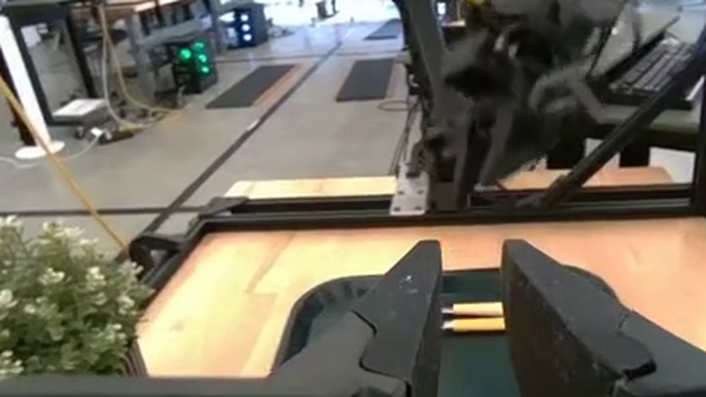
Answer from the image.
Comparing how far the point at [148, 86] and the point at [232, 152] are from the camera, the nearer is the point at [232, 152].
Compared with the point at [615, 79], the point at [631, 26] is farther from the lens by 0.2 m.
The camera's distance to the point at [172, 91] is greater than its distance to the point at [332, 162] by 2.0 m.
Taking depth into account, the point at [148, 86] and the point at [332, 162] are 2.5 m apart.
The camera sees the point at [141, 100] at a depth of 5.2 m.
